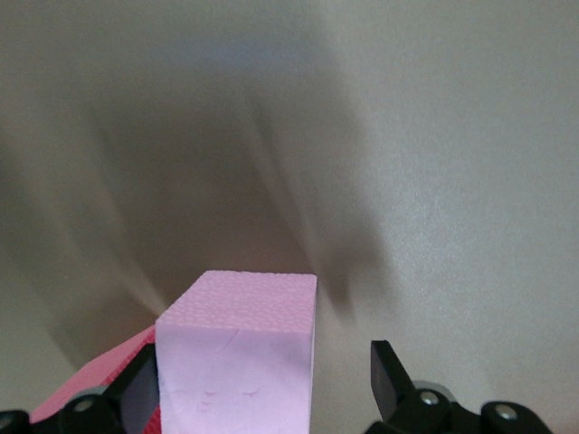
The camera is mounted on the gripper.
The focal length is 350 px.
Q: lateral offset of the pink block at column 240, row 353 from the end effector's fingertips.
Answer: 0.3 inches to the left
